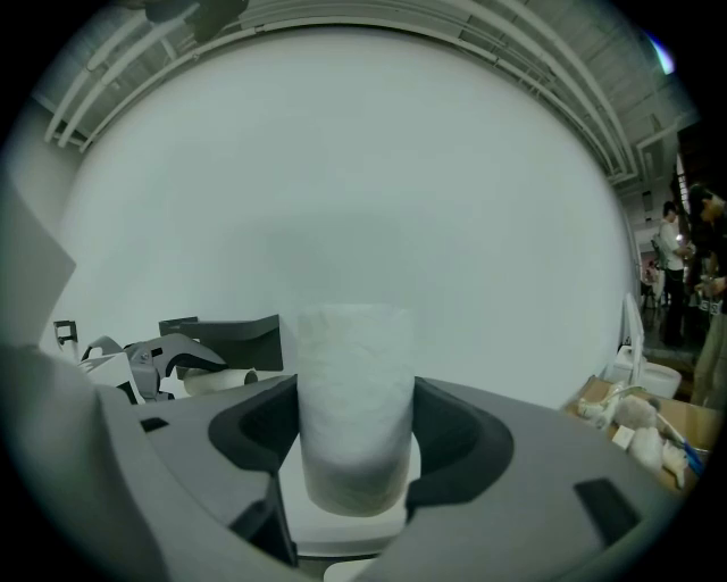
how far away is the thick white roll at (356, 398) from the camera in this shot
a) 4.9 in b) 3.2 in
b)
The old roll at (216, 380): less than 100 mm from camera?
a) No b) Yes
a)
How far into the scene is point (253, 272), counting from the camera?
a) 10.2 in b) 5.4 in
a)
